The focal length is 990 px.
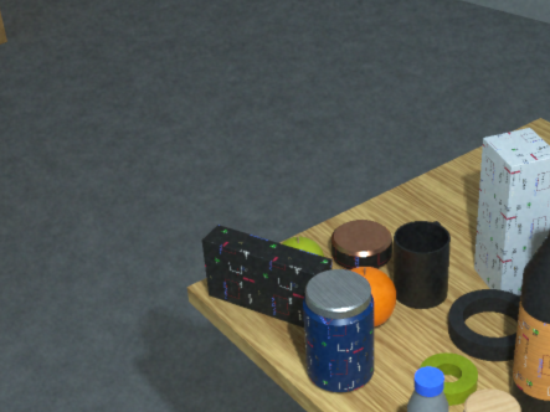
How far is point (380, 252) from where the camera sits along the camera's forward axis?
1.35m

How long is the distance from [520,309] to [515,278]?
0.23m

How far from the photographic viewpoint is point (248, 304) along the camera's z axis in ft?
4.29

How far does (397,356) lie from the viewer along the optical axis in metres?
1.22

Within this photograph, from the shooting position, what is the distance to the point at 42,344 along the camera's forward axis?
7.529ft

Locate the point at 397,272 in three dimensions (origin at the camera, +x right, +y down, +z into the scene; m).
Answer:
(0.160, 0.086, 1.281)

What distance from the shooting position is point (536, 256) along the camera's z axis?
3.357 ft

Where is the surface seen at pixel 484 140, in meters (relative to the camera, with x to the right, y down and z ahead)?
(0.263, -0.082, 1.232)

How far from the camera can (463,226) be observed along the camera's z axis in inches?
56.57

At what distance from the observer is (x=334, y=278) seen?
1.15 m

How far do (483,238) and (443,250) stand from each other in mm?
82

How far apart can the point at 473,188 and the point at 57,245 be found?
1409 millimetres

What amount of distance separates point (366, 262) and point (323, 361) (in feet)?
0.78

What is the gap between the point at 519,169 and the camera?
1.18 meters

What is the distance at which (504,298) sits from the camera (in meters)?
1.26

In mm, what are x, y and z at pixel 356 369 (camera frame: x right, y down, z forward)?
(96, 190, 1151)
